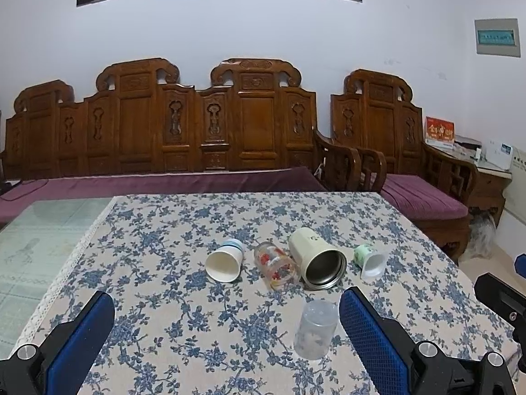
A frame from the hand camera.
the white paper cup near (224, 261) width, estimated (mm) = 67
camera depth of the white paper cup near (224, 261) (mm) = 543
